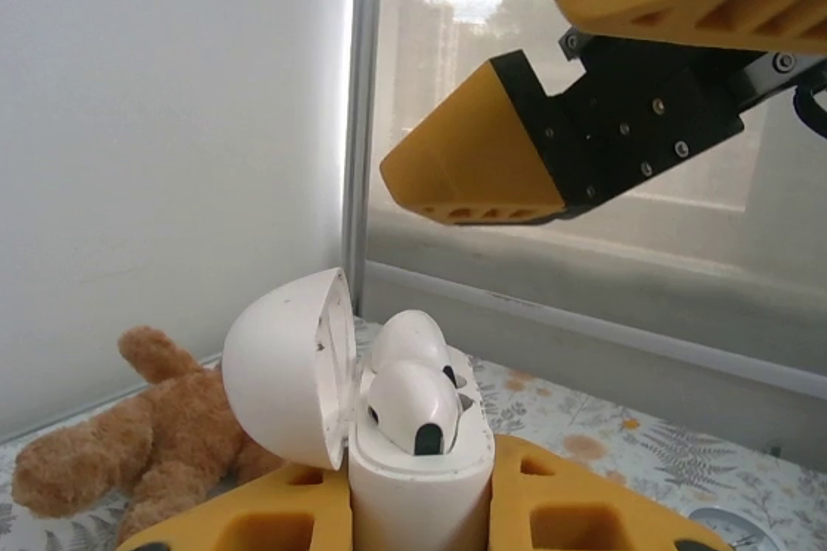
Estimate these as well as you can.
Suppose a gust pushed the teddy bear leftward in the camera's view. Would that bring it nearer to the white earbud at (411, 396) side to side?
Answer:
No.
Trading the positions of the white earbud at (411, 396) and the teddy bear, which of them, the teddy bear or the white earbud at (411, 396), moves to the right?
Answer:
The teddy bear.
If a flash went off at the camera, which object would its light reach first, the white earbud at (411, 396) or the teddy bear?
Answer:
The white earbud.
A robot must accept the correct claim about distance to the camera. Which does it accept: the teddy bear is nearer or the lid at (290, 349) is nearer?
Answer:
The lid is nearer.
